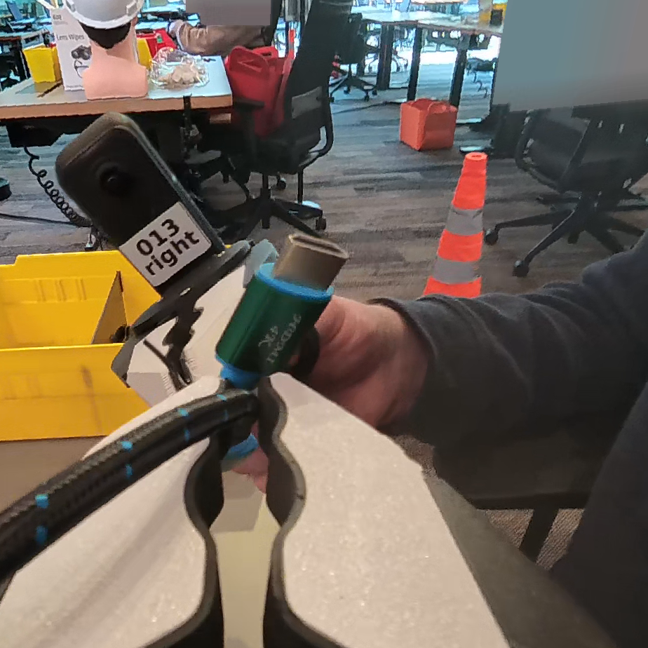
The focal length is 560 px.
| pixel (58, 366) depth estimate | 44 centimetres |
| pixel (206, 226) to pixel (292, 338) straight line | 19 centimetres |
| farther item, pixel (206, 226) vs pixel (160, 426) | Pixel (206, 226) |
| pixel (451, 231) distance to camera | 149 centimetres |
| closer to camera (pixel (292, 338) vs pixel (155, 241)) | Pixel (292, 338) |
